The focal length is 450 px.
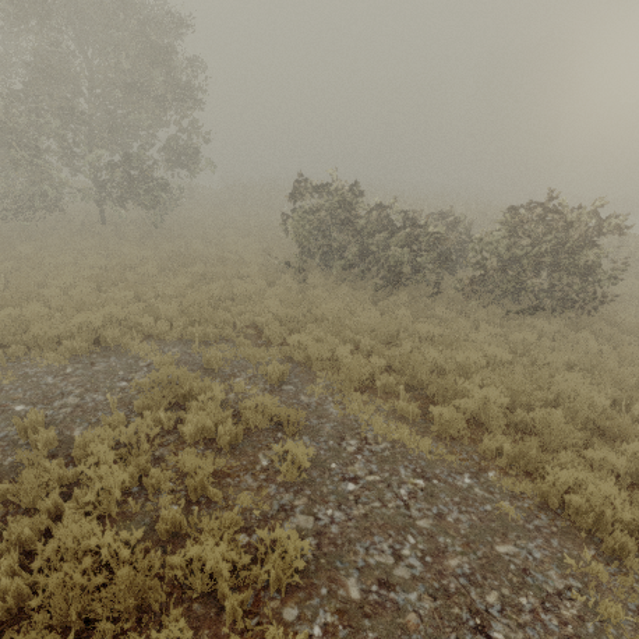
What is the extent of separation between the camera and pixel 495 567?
17.3ft

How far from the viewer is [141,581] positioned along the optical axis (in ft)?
13.9

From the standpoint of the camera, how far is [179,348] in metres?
10.3

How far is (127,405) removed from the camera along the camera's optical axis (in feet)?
25.7

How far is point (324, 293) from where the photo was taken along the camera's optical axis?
13711 mm

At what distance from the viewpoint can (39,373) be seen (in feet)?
28.3

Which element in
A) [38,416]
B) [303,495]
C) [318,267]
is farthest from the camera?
[318,267]

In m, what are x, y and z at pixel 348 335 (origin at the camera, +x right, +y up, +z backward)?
(0.66, -0.43, -10.99)

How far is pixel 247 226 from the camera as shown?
24.9 metres

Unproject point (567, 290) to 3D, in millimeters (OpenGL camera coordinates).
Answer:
(7060, 757, -13520)

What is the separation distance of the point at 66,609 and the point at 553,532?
586 cm

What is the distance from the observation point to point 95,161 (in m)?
18.4

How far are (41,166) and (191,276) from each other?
868 cm

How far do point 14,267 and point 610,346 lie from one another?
1795 cm

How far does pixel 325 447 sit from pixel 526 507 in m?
2.99

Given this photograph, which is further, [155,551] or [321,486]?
[321,486]

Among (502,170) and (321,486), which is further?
(502,170)

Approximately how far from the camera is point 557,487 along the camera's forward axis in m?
6.40

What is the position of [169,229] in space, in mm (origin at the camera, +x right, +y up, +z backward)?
(-7455, 4372, -21949)

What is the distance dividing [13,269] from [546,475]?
52.9 ft

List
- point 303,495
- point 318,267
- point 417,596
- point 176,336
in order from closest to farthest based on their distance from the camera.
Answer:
point 417,596, point 303,495, point 176,336, point 318,267

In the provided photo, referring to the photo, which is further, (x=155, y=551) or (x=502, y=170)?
(x=502, y=170)

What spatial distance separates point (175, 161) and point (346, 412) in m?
18.1
